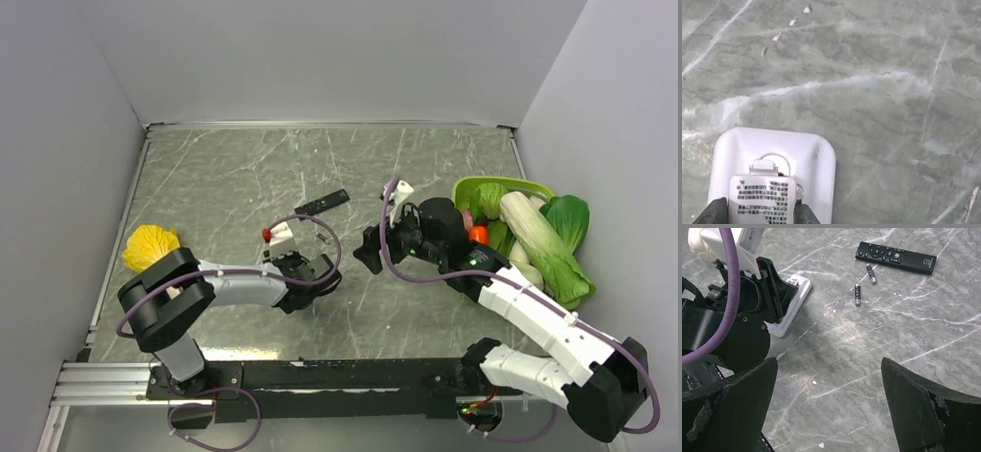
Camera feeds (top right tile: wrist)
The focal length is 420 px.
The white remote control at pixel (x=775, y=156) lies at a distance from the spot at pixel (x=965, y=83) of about 9.7 centimeters.
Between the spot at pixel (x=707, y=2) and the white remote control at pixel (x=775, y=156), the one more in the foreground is the white remote control at pixel (x=775, y=156).
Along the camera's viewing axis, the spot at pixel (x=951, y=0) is 21.5 centimeters out.
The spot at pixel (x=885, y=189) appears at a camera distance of 18.2 centimeters.
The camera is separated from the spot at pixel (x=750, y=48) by 19.3 centimeters.
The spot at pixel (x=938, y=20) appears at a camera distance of 21.0 centimeters.
